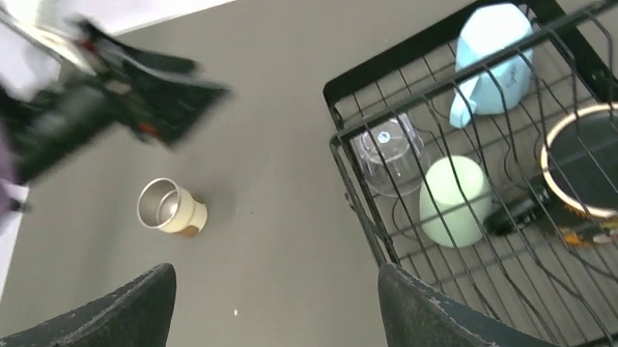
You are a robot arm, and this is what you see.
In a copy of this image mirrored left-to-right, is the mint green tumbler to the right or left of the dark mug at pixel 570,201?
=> right
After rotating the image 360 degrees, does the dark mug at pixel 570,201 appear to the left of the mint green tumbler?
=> no
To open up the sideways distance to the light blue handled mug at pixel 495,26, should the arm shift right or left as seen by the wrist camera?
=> left
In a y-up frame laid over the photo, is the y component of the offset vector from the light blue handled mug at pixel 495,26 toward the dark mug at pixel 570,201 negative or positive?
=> negative
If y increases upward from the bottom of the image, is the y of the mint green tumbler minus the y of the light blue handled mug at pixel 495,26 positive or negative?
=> negative
